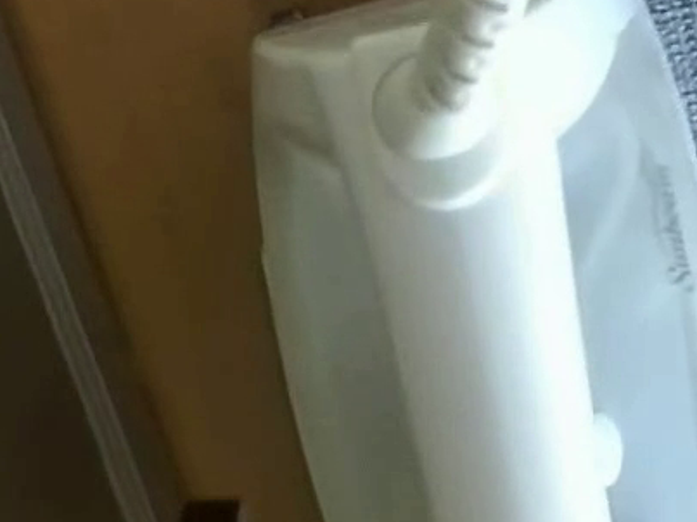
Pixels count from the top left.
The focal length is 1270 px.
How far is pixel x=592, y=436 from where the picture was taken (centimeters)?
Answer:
22.1 cm
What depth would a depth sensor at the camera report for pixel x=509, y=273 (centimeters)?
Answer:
21.1 cm
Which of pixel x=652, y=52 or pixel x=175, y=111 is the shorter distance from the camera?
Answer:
pixel x=652, y=52
